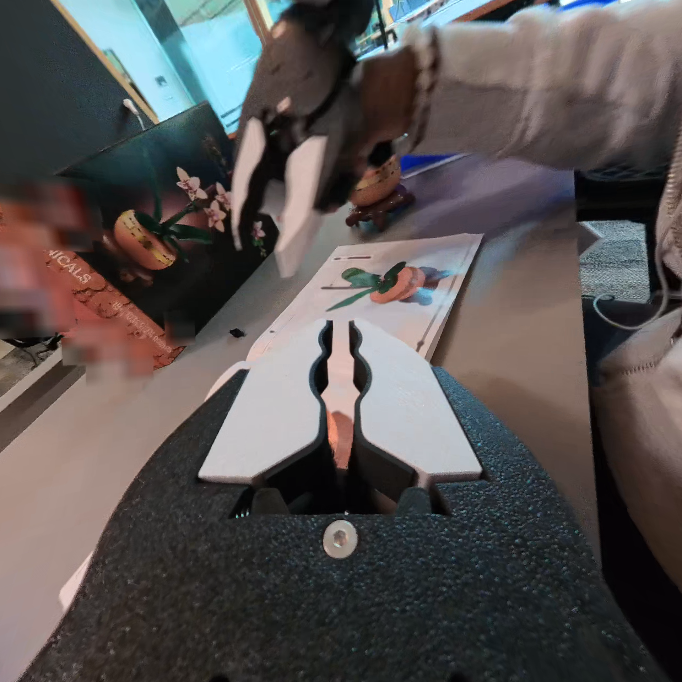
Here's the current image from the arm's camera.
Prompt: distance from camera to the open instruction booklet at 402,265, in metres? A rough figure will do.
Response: 0.29 metres.

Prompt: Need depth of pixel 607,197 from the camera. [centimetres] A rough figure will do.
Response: 33 centimetres.

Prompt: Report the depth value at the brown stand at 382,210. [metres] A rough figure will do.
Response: 0.35 metres.

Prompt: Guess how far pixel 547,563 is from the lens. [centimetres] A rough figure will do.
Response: 5 centimetres.

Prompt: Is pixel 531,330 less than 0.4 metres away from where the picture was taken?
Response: Yes.

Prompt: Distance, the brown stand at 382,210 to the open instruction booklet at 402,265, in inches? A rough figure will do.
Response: 4 inches.

